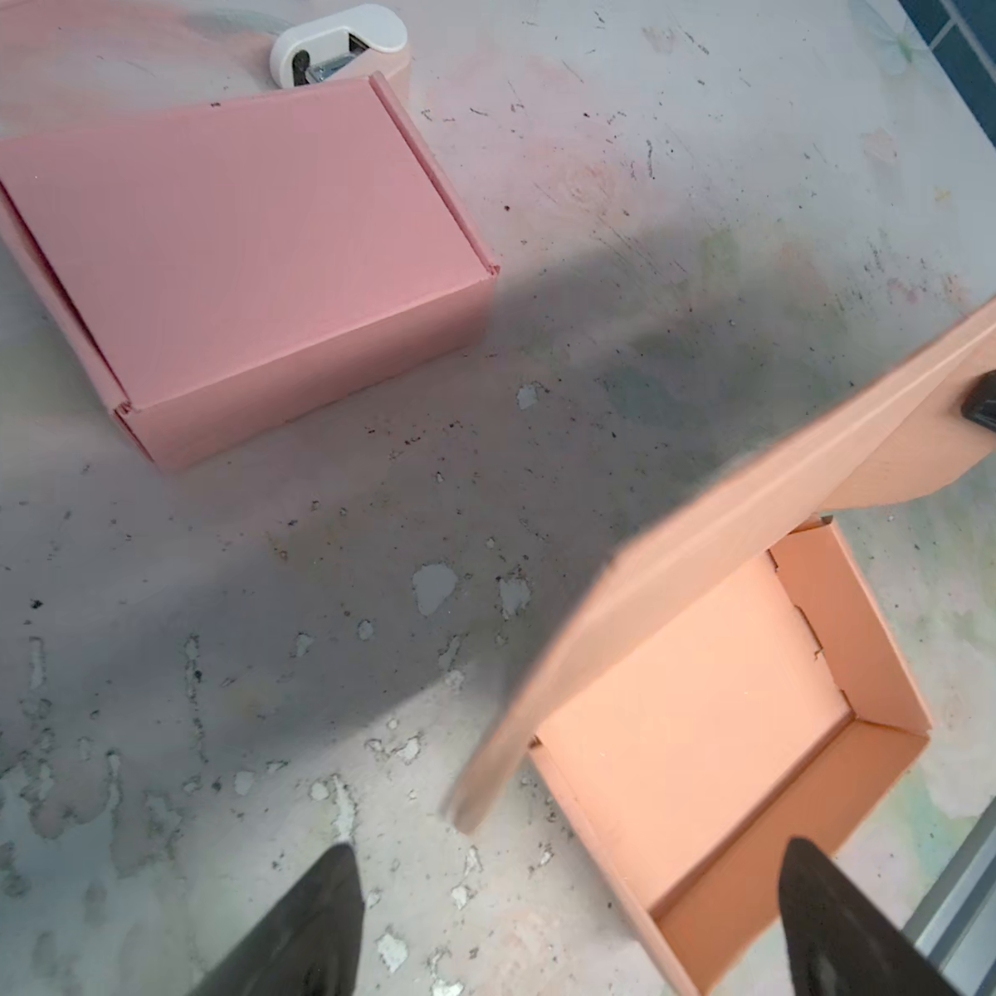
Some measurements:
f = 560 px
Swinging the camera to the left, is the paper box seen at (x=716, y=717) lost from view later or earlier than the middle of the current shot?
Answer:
earlier
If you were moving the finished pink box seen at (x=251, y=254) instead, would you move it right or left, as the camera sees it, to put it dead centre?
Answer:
right
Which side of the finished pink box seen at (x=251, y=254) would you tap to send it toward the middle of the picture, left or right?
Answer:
left
